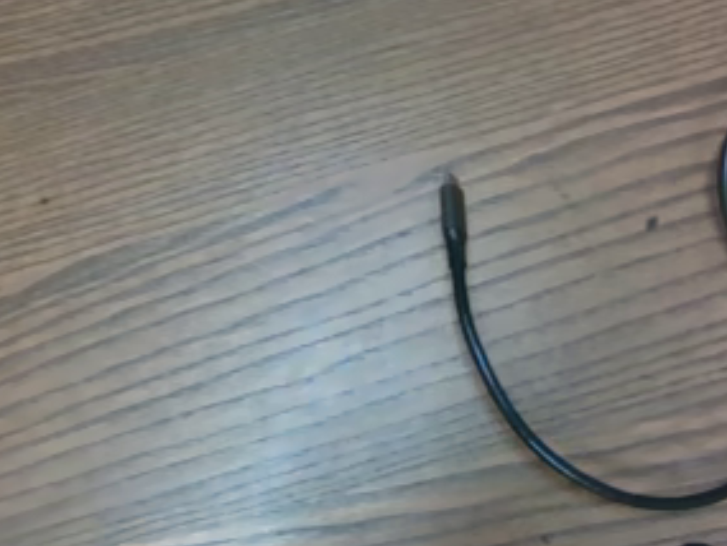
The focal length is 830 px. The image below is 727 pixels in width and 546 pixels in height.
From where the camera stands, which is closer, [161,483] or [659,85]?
[161,483]

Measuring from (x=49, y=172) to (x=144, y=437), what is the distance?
12.5 cm

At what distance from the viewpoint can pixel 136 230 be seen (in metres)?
0.34

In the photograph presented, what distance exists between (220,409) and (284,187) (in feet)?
0.31

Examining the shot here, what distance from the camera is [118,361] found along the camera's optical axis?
1.096 ft

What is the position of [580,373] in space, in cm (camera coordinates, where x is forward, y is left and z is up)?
(32.7, -8.1, -3.9)

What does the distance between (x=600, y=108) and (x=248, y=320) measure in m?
0.17

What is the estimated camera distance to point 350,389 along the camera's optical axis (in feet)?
1.08

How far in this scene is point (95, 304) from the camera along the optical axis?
339mm

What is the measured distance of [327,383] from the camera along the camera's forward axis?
1.081ft

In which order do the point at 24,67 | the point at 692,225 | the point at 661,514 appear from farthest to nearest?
the point at 24,67 > the point at 692,225 > the point at 661,514

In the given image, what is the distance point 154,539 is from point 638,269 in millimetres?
217

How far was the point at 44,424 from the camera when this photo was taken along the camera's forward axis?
33.0cm

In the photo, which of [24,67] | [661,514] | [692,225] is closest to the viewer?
[661,514]

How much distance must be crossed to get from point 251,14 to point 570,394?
0.686 ft

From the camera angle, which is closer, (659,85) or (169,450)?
(169,450)

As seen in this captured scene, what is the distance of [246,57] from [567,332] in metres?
0.18

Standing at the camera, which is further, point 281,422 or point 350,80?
point 350,80

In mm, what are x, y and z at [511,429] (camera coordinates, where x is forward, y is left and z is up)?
(324, -55, -60)

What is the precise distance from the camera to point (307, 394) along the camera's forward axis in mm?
329

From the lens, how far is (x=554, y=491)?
0.32m

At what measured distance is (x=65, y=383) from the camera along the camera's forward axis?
1.092ft

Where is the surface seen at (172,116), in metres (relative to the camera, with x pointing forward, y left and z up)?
(0.356, 0.084, 0.069)
